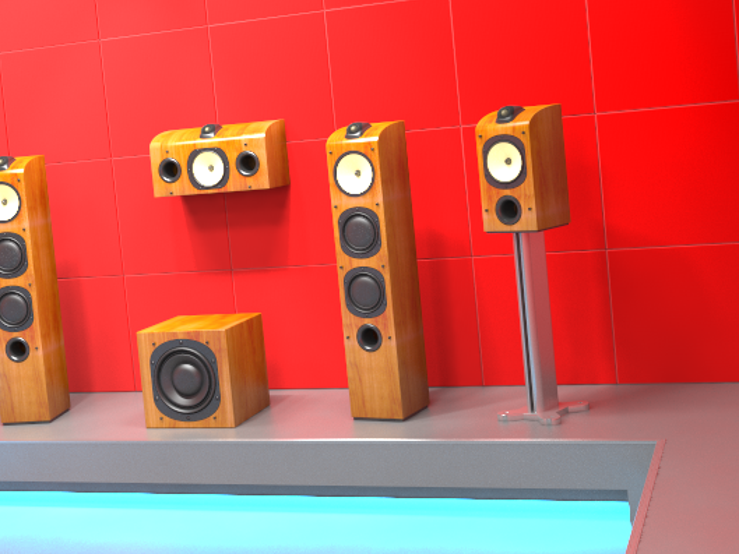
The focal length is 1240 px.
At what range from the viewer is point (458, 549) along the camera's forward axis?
3.79 metres

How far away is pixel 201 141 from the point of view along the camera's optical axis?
4.76 m

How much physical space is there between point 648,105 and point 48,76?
248cm

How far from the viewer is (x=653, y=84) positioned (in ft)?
14.7

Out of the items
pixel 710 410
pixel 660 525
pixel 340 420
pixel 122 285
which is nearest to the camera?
pixel 660 525

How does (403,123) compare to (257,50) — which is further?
(257,50)

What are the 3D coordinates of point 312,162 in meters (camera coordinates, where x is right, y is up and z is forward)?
(-0.23, 0.45, 4.88)

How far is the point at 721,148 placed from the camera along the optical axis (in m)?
4.43

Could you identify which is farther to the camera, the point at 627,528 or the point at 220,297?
the point at 220,297

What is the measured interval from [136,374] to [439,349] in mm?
1332

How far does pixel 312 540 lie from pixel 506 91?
5.90 ft

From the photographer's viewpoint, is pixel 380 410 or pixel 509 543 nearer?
pixel 509 543

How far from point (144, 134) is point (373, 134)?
49.7 inches

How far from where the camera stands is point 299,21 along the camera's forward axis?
4.81m

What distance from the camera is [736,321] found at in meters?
4.50

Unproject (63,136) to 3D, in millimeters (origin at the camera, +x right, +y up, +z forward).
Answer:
(-1306, 601, 5196)

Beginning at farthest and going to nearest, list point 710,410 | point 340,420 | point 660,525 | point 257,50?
point 257,50
point 340,420
point 710,410
point 660,525

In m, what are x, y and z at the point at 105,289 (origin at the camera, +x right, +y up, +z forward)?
(-1.13, -0.05, 5.24)

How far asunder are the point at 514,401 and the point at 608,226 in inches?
28.5

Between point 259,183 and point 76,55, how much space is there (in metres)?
1.08

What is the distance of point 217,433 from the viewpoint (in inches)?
174

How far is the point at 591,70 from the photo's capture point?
4.53 metres

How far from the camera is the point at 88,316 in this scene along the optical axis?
5.28 meters
